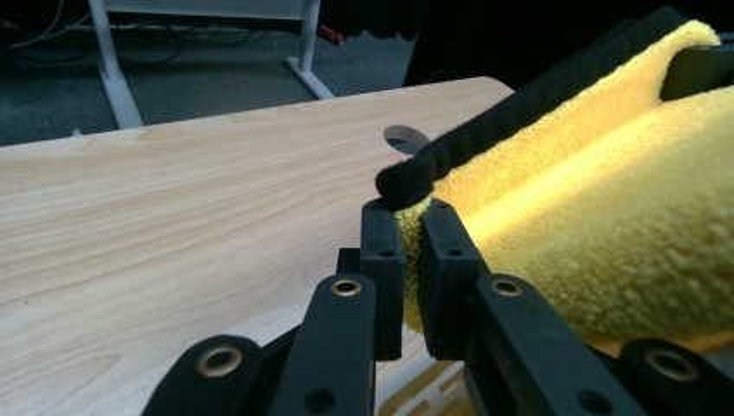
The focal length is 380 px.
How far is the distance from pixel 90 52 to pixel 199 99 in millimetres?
484

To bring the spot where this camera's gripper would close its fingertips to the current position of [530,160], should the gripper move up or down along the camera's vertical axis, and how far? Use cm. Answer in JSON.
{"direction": "up", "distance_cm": 2.3}

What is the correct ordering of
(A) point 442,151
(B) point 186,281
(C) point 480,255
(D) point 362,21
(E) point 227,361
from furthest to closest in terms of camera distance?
(D) point 362,21, (B) point 186,281, (A) point 442,151, (C) point 480,255, (E) point 227,361

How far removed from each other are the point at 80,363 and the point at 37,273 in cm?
5.9

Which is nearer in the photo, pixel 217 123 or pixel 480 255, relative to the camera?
pixel 480 255

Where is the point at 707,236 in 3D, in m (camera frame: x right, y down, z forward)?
(0.068, 0.006, 0.074)

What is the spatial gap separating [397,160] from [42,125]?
4.190 feet

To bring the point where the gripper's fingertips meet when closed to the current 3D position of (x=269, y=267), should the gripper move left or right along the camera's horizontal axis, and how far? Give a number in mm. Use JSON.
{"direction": "left", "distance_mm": 70}

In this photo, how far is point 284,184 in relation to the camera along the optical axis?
28.5 centimetres

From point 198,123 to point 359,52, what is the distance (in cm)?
191.8

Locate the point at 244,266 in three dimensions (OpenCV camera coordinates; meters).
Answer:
(-0.073, 0.036, 0.228)

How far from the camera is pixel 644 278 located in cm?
8.1

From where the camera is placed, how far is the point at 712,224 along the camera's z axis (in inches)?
2.93

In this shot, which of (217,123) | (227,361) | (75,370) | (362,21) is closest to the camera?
(227,361)

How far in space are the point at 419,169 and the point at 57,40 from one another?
1886mm

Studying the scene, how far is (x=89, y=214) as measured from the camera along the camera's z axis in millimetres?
225

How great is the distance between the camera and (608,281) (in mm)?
86

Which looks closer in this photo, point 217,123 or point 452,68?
point 217,123

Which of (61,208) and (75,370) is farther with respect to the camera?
(61,208)

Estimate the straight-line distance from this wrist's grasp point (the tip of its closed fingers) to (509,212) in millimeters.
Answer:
40

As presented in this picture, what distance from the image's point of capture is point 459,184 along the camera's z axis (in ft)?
0.389

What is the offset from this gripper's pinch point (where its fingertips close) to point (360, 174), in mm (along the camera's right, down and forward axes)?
(-15, -35, 204)

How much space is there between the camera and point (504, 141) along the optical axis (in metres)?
0.121

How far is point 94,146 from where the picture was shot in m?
0.263

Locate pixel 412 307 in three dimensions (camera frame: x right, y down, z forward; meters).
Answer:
(0.012, 0.026, 0.096)

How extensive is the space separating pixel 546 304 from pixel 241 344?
5.2cm

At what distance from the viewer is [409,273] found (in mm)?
96
